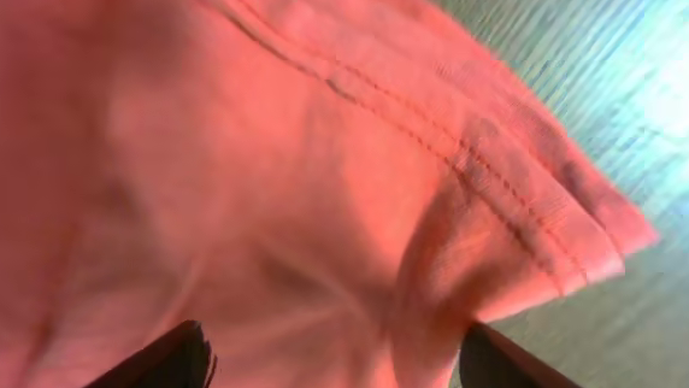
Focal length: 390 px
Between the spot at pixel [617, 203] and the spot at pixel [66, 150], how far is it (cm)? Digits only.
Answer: 16.1
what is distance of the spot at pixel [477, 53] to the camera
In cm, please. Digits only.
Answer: 10.1
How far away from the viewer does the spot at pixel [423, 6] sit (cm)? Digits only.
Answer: 9.9
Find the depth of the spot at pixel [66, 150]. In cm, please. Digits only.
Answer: 11.7
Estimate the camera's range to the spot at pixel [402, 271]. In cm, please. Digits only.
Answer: 11.7
